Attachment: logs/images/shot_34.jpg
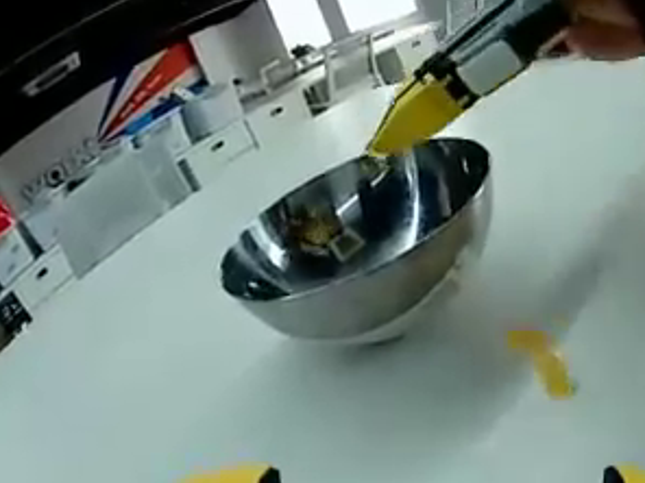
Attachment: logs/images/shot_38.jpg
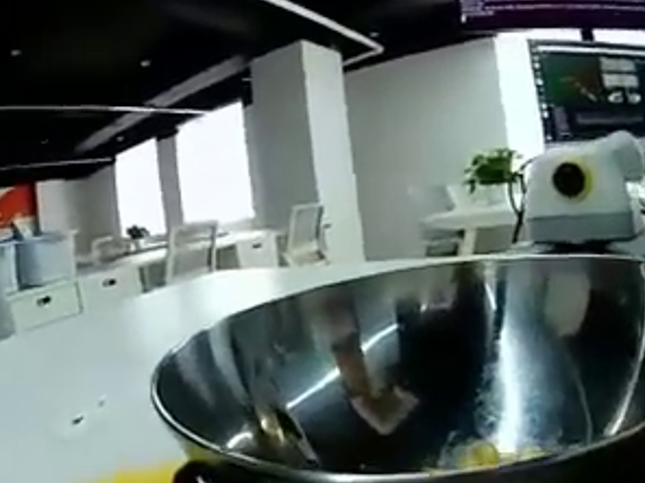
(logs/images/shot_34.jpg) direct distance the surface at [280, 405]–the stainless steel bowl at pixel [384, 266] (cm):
15.2
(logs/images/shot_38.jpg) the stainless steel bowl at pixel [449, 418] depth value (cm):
18.9
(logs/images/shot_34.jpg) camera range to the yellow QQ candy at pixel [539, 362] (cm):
23.6
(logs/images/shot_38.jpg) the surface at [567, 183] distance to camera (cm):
26.0
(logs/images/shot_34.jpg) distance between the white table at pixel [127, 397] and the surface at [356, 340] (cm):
31.1
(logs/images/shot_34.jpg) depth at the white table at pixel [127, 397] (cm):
44.1
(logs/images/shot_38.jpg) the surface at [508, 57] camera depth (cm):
419.0
